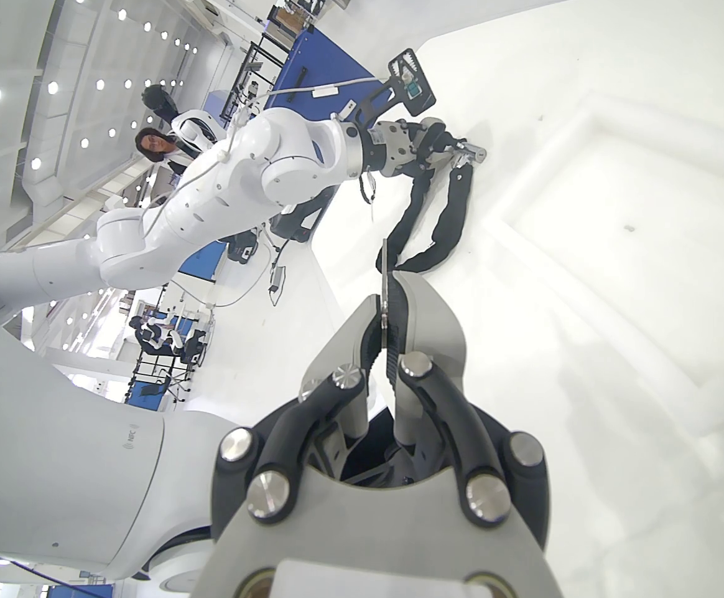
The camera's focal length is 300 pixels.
Find how much deeper the spot at pixel (x=428, y=28) is than the spot at pixel (x=487, y=165) in this image. A rough figure will do. Use a full sentence.
With the spot at pixel (x=487, y=165) set to zero depth, the spot at pixel (x=428, y=28) sits at 178 cm.
What's the 3D distance the spot at pixel (x=80, y=482) to the spot at pixel (x=594, y=546)? A rough figure will do. Use a full sentence.
The distance of the spot at pixel (x=80, y=482) from the spot at pixel (x=594, y=546) is about 52 cm.
If I'm looking through this camera, how far away is the spot at pixel (x=239, y=562)? A rough figure will do. Use a full sentence.
The distance from the camera to the spot at pixel (x=239, y=562) is 5 cm.
Let me know the depth of the spot at pixel (x=291, y=327). A rough figure will do. Use a full sentence.
Relative to the camera, the spot at pixel (x=291, y=327) sits at a depth of 262 cm.
Compared with the spot at pixel (x=594, y=546), is the spot at pixel (x=80, y=482) closer to the camera? (Y/N)
N.
